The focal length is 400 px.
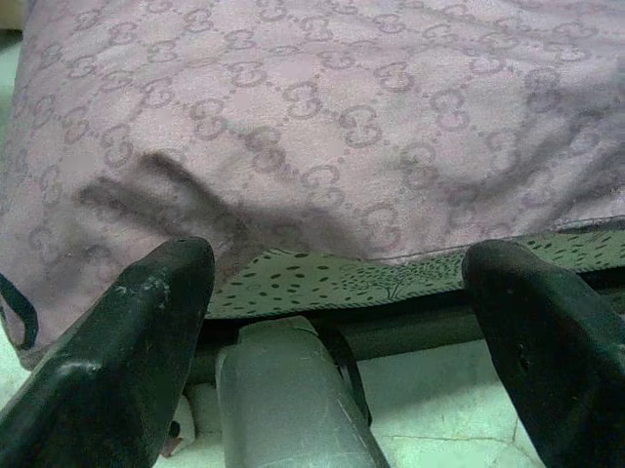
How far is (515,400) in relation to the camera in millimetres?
79

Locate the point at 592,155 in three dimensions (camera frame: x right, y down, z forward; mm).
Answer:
(110, -31, 157)

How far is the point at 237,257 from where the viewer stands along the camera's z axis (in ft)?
0.508

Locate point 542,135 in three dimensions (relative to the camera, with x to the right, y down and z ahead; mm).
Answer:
(86, -38, 151)

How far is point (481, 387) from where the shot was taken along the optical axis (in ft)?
1.762

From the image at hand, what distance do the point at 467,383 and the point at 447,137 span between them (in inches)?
19.25

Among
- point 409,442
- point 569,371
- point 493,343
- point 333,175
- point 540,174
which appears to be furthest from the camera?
point 409,442

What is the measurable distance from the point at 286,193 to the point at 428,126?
0.057 meters

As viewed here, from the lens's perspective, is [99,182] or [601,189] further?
[601,189]

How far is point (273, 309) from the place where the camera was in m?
0.300

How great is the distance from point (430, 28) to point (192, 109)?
0.113 metres

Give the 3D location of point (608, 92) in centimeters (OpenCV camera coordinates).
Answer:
(11.5, -5.6, 15.5)

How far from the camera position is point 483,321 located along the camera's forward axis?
0.092 meters

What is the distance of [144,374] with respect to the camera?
0.203ft

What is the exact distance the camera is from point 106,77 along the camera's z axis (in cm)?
15.6

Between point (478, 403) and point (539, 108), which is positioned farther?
point (478, 403)

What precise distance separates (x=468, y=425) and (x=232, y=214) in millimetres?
508

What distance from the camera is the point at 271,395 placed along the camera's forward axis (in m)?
0.187

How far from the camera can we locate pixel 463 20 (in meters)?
0.186

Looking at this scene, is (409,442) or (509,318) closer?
(509,318)

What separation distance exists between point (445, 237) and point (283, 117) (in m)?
0.073

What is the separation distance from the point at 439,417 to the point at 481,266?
1.638 feet

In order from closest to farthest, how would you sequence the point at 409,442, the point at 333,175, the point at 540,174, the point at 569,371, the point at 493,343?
the point at 569,371 → the point at 493,343 → the point at 333,175 → the point at 540,174 → the point at 409,442
